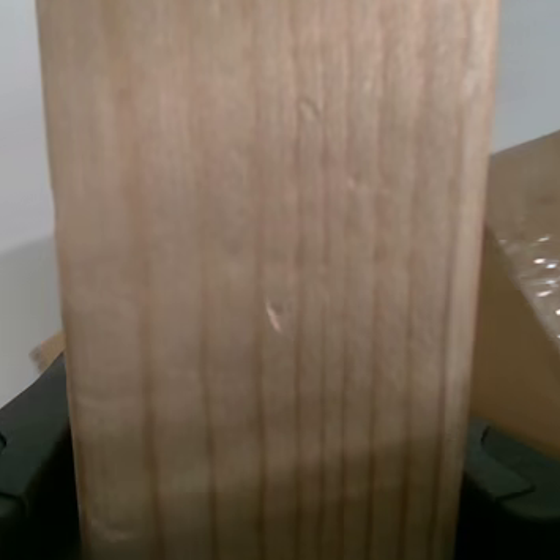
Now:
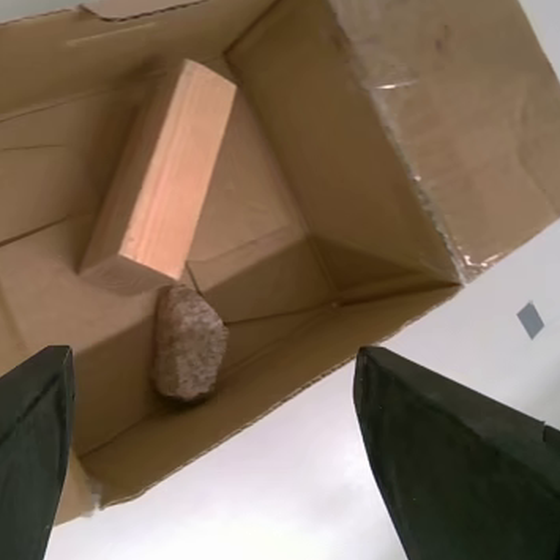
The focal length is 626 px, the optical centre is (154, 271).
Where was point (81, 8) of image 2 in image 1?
hidden
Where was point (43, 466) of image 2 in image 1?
on the gripper
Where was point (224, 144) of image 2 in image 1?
hidden
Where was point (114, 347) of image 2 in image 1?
hidden
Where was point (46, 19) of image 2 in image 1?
hidden
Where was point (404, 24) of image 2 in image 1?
[553, 221]
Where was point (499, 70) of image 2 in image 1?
out of view
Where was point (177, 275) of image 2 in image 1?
hidden
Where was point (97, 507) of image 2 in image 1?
out of view
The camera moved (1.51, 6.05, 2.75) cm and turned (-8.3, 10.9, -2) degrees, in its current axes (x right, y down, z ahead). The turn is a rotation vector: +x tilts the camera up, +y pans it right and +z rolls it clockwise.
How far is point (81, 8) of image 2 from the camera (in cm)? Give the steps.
Same point in image 1: hidden, so can't triangulate
Depth ~ 27.8 cm
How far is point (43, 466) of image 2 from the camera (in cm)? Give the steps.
Same point in image 1: it moves with the camera, so can't triangulate
Depth ~ 8.7 cm
